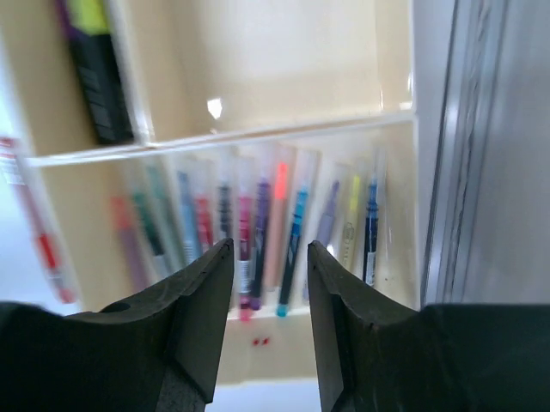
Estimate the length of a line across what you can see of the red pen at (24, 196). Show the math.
Actual size ≈ 14.9 cm
Edge pixels: (2, 138), (66, 302)
Size in the image = √((66 - 2)² + (302 - 138)²) = 176 px
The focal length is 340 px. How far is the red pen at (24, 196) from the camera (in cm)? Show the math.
Distance from the camera = focal length · actual size / size in the image = 340 · 14.9 / 176 = 28.8 cm
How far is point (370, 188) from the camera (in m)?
0.254
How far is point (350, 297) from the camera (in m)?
0.084
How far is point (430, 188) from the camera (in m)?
0.263
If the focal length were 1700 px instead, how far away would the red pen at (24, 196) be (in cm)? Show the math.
Distance from the camera = focal length · actual size / size in the image = 1700 · 14.9 / 176 = 143.9 cm
